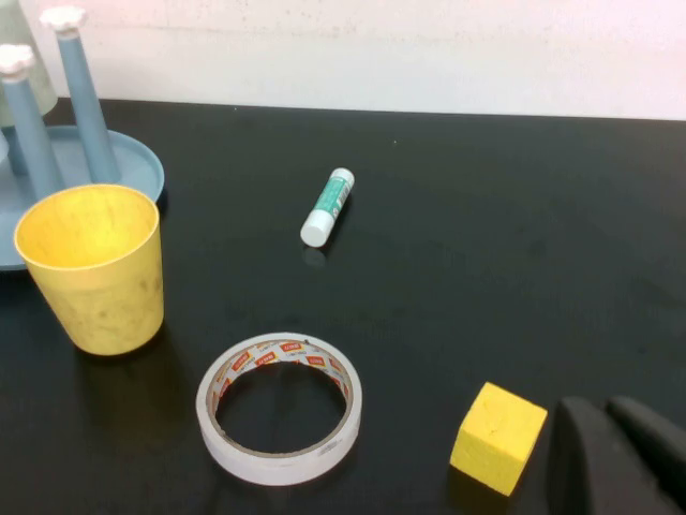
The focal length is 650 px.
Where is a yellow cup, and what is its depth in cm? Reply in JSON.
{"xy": [89, 246], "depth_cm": 41.8}
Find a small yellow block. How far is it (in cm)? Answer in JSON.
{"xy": [501, 426], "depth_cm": 34.2}
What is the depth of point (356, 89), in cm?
64.6
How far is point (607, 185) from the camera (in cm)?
56.9
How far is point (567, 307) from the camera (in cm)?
45.9
